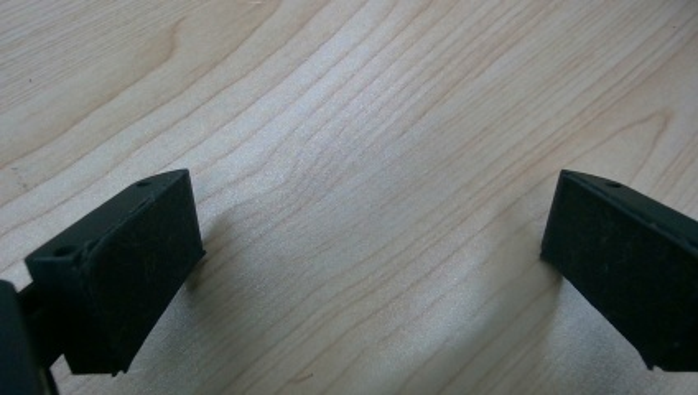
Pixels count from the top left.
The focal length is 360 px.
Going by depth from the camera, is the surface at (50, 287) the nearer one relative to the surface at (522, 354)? Yep.
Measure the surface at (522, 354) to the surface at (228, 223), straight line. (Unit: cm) 8.6 centimetres.
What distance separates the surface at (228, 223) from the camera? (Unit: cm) 10.2 centimetres.
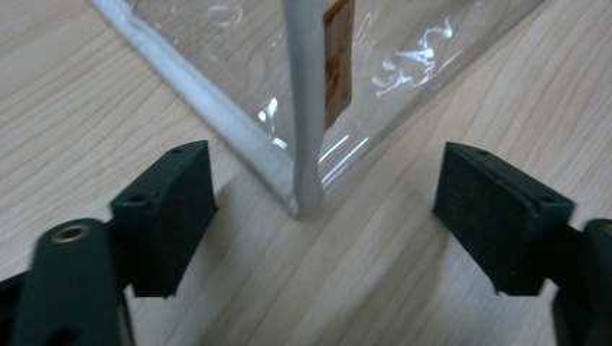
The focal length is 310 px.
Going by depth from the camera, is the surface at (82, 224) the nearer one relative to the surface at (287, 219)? Yep.
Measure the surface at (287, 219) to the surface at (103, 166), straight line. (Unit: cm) 6.7 centimetres.
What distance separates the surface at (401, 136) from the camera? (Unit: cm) 11.6 centimetres.
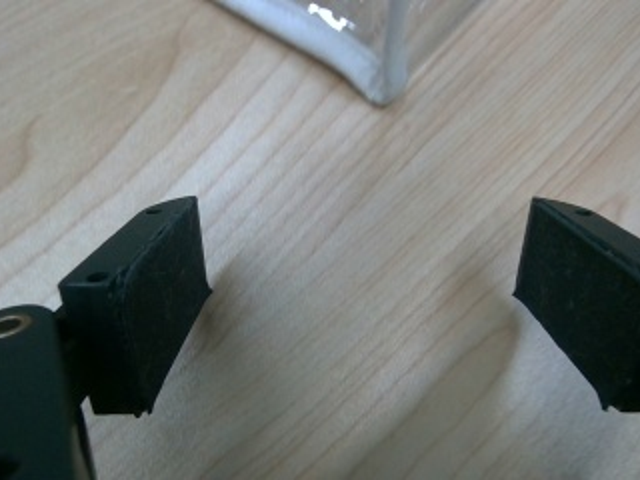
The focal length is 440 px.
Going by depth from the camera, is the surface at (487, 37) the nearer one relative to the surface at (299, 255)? Nope.
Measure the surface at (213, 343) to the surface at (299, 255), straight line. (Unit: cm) 3.0 centimetres.
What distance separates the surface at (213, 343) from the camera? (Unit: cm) 10.6 centimetres.
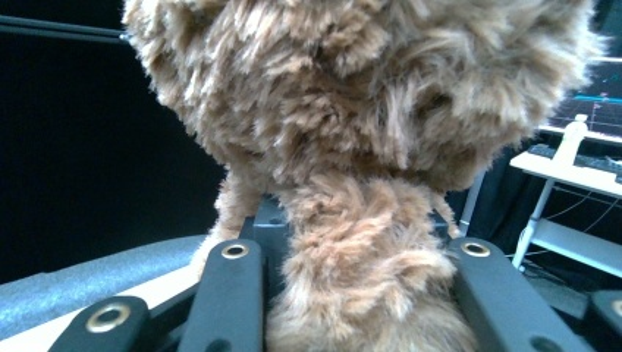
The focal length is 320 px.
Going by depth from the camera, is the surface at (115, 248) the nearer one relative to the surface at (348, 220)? Nope.
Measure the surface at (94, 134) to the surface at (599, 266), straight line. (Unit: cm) 224.3 centimetres.
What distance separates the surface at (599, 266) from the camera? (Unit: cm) 151.0 centimetres.
